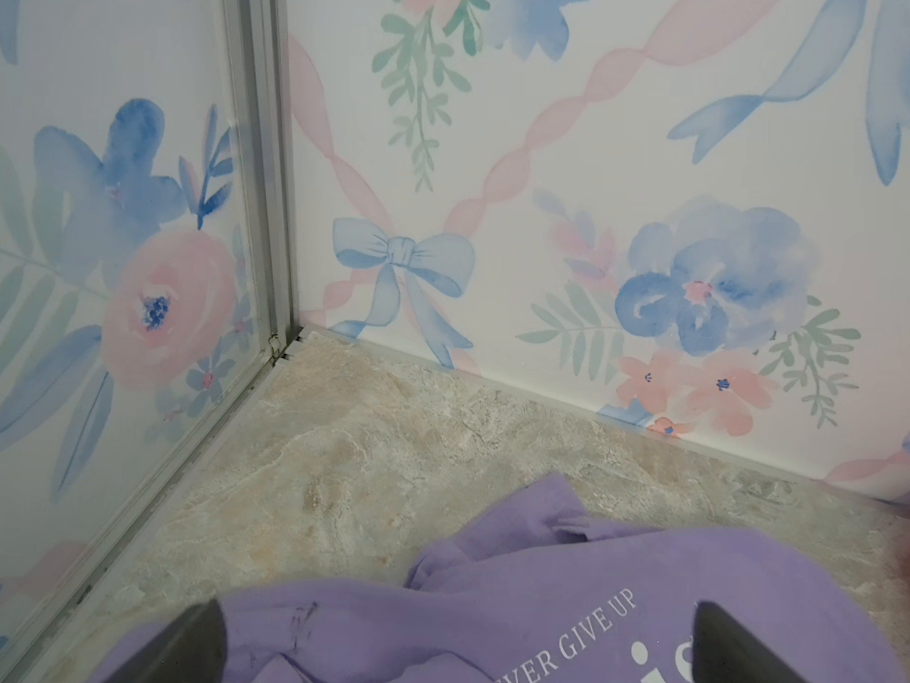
The lavender cloth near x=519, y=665 sits on which side of the fingers, left or right?
Right

Distance of the lavender cloth from the lens? In m, please.
0.270 m

Identify whether the end effector should move up or down in the wrist image to point at the lavender cloth.
Down

